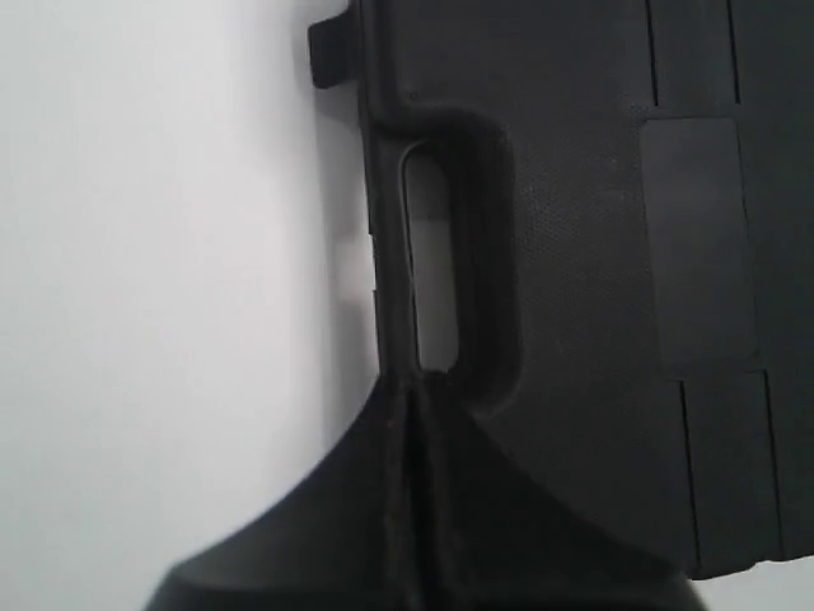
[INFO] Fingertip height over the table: 6.3 inches
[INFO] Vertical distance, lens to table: 10.9 inches
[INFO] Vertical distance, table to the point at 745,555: 2.3 inches
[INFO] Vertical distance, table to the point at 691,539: 2.3 inches
